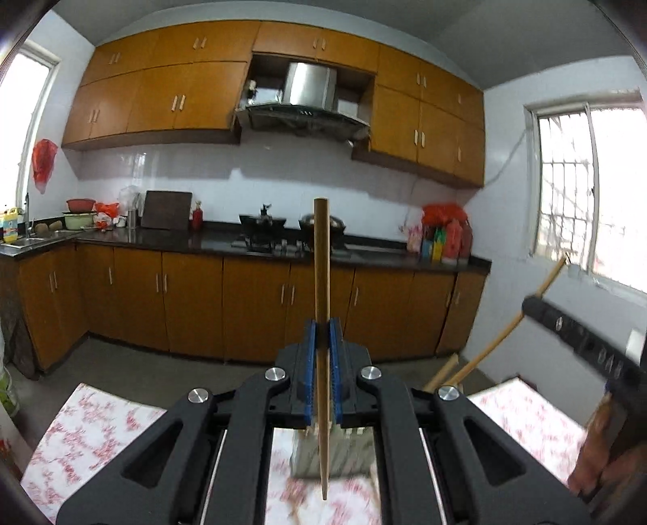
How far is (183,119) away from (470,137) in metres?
2.18

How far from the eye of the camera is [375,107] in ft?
4.76

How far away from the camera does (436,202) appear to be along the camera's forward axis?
6.856 feet

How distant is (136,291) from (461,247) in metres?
2.38

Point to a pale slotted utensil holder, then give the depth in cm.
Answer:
(307,456), 26.4 cm

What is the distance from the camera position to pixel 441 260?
1873 mm

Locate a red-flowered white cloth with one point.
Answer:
(85, 428)

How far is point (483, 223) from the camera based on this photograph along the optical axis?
5.847 feet

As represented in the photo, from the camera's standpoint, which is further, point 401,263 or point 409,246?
point 409,246

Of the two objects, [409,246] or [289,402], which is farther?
[409,246]

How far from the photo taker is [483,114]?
1.62 m

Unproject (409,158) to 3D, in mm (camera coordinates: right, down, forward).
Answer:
(609, -732, 1581)

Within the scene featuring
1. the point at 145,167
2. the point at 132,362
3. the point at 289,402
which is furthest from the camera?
the point at 145,167

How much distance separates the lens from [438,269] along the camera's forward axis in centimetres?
158.9

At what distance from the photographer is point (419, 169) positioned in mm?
1774

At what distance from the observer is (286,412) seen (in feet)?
0.21

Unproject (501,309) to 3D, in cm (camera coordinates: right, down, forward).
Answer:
(136.6, 36.0, 152.5)

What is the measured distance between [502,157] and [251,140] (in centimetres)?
202.7

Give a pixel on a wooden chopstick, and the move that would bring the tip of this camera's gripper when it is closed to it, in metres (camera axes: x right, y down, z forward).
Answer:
(322, 258), offset (0.000, -0.037, -0.024)

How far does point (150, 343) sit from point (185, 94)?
1647 millimetres
